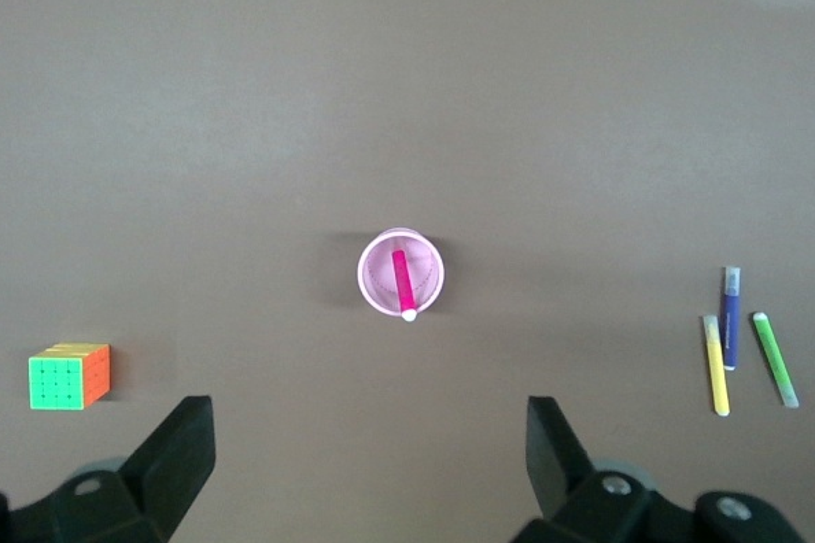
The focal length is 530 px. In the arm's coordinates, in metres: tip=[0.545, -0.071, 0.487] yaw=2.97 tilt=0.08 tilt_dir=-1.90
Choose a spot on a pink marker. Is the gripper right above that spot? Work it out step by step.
Pink marker: at (402, 273)
Going straight down, the gripper lands at: (392, 277)
Offset right in the image ≈ 0.012 m
Offset up in the image ≈ 0.012 m
Image right, in the arm's axes = (cos(yaw), sin(yaw)) = (cos(2.97), sin(2.97)) = (-0.985, 0.171)
Image up, in the arm's axes = (-sin(yaw), cos(yaw)) = (-0.171, -0.985)
Move = offset right × image right + offset up × image up = 0.012 × (-0.985, 0.171) + 0.012 × (-0.171, -0.985) = (-0.014, -0.010) m
Target = tip + move = (0.545, -0.071) + (-0.014, -0.010) = (0.531, -0.081) m
Length of the move = √((-0.014)² + (-0.010)²) = 0.017 m
Lined up (within 0.02 m)? 0.017 < 0.02, so yes
